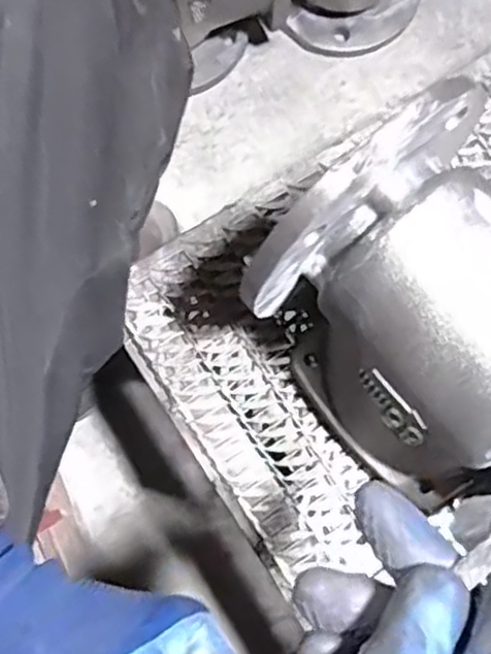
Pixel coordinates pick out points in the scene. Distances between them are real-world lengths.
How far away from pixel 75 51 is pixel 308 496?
1.044 feet

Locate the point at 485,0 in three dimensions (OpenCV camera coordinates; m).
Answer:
(0.267, -0.361, 0.782)

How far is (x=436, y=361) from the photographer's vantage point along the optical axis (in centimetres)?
36.0

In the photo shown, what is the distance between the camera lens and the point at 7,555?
276 millimetres

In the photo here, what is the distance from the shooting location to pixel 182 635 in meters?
0.276

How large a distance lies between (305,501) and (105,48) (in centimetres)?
31.5

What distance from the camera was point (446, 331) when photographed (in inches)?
14.02

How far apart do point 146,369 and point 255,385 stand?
7.8 cm

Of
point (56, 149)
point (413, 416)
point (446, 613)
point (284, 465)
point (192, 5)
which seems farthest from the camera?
point (192, 5)

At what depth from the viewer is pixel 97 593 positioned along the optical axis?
27.6cm

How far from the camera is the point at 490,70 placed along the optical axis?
1.813ft

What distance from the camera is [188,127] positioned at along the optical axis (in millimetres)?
760

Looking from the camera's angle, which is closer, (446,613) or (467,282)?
(446,613)

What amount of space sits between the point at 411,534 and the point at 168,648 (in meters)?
0.103

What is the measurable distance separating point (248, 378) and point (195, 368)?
1.51 inches

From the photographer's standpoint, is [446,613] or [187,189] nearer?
[446,613]

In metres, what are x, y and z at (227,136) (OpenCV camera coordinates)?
(-0.018, -0.203, 0.766)

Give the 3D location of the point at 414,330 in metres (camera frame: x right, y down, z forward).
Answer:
(0.087, 0.002, 0.363)

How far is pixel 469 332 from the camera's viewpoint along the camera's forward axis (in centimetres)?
35.4

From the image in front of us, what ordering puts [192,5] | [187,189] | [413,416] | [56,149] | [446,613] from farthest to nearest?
[187,189] → [192,5] → [413,416] → [56,149] → [446,613]

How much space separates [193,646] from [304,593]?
5.1cm

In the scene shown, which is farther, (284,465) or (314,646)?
(284,465)

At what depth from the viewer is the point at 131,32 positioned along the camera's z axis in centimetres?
32.8
